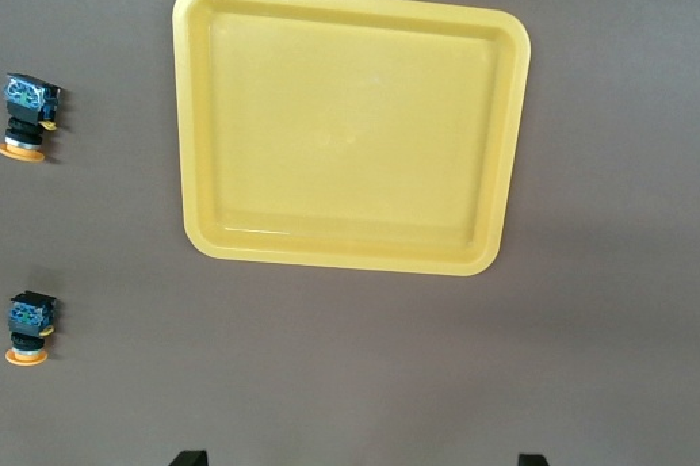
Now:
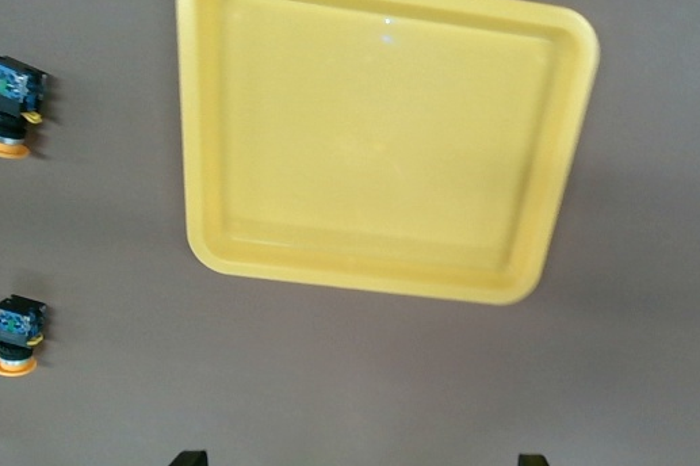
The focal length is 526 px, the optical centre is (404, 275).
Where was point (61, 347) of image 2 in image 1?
[70, 339]
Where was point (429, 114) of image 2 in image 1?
[393, 109]
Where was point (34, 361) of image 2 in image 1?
[46, 352]
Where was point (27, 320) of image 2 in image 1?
[40, 311]
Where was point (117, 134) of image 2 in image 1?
[121, 139]
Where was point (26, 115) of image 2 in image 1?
[43, 123]
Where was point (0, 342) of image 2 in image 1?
[15, 333]
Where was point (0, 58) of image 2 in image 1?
[22, 76]
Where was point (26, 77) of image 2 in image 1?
[43, 90]
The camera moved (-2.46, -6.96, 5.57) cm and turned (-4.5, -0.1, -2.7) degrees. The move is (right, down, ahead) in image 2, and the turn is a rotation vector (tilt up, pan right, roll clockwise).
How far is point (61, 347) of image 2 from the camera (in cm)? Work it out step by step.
Match in image 1: (70, 339)
Lens distortion: small
Corrected for the turn = (70, 339) rotated by (4.5, 0.1, 2.7) degrees = (71, 282)
Shift in y = 282 − 347 = -65 px
Pixels from centre = 282 − 275 = 7 px
Depth = (focal length × move down − pixels from centre × move ahead) / shift = (526 × (-6.96) − 7 × 5.57) / (-65) = (-3660.96 − 38.99) / (-65) = -3699.95 / (-65) = 56.9 cm
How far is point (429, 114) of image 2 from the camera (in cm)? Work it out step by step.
Match in image 1: (393, 109)
Lens distortion: small
Corrected for the turn = (393, 109) rotated by (4.5, 0.1, 2.7) degrees = (403, 62)
Shift in y = 62 − 114 = -52 px
Pixels from centre = 62 − 275 = -213 px
Depth = (focal length × move down − pixels from centre × move ahead) / shift = (526 × (-6.96) − (-213) × 5.57) / (-52) = (-3660.96 − (-1186.41)) / (-52) = -2474.55 / (-52) = 47.6 cm
